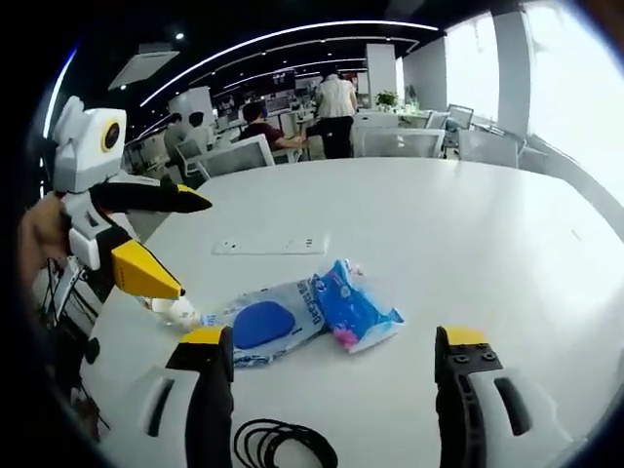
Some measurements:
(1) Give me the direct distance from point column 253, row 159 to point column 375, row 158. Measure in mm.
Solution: ~640 mm.
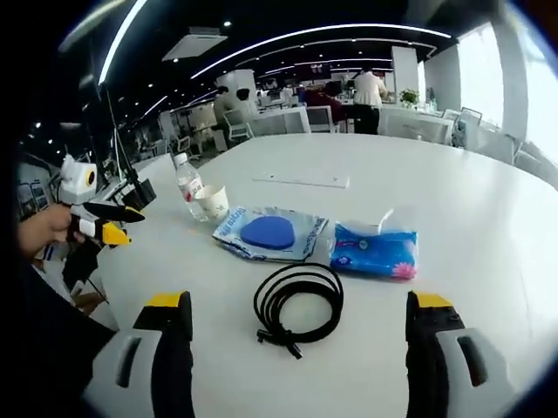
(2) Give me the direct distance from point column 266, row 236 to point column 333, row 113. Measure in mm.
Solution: ~2162 mm.
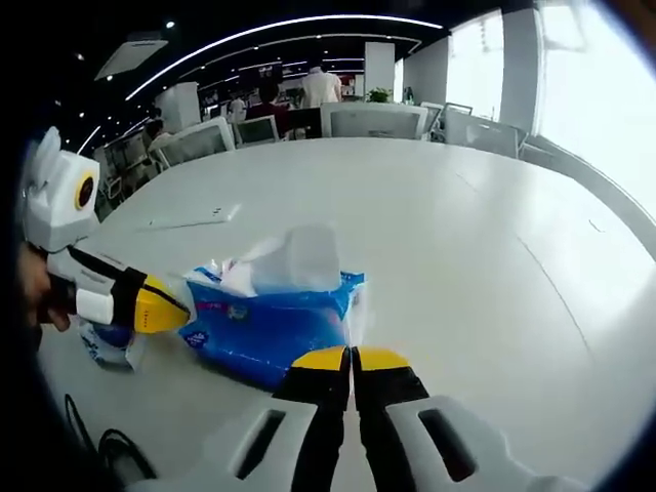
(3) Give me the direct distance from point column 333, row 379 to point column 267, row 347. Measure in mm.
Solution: ~76 mm.
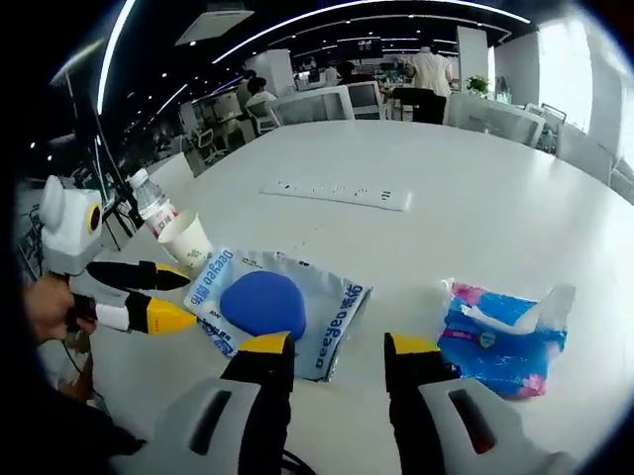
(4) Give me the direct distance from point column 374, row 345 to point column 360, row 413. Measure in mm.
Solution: ~68 mm.
